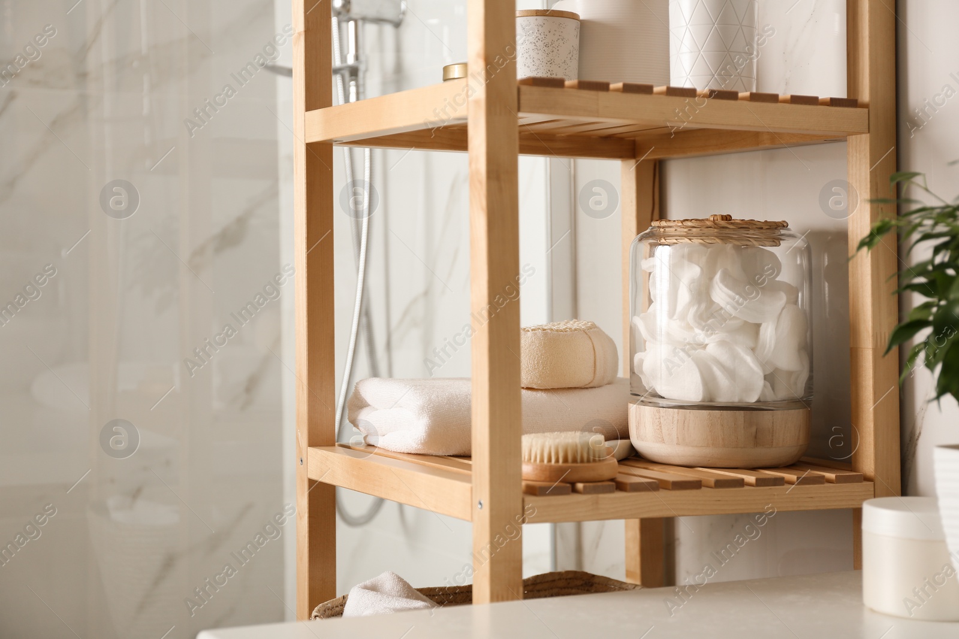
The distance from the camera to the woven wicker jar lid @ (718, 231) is 61 inches.
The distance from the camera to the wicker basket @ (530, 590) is 66 inches.
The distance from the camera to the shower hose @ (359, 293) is 85 inches.
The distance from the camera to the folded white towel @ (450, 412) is 61 inches.
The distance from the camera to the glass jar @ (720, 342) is 60 inches.
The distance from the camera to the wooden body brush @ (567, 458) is 56 inches.
